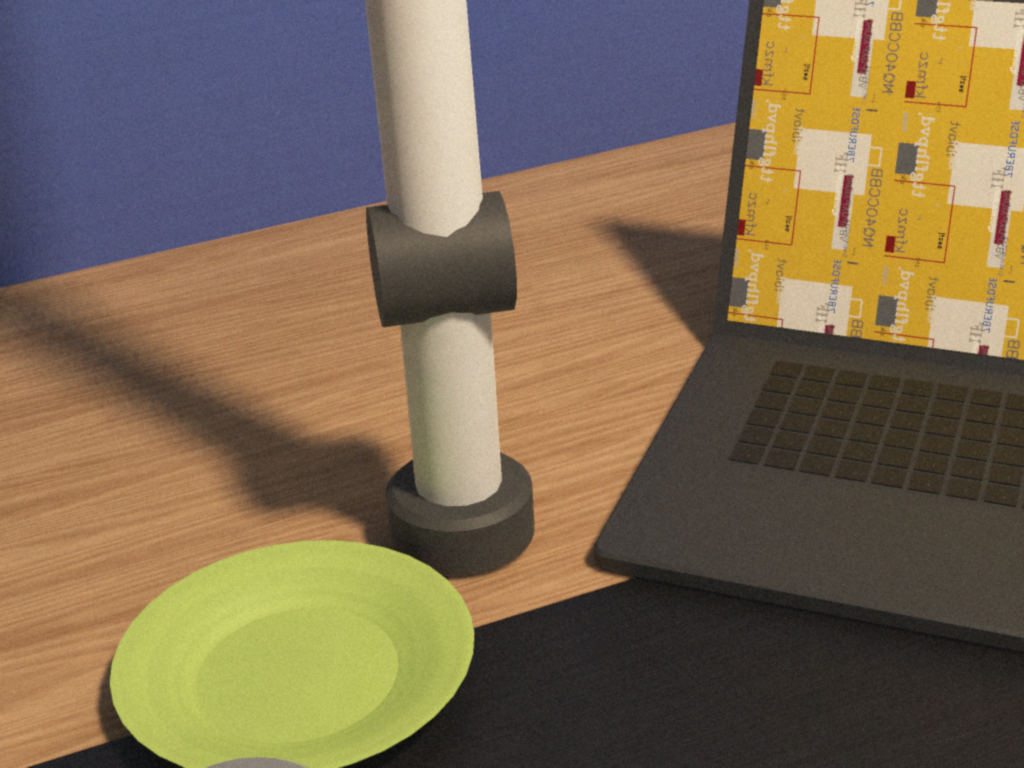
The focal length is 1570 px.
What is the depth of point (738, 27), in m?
1.260
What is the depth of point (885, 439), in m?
0.853
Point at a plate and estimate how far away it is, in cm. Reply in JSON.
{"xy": [293, 656], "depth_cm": 73.4}
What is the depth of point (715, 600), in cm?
76.0
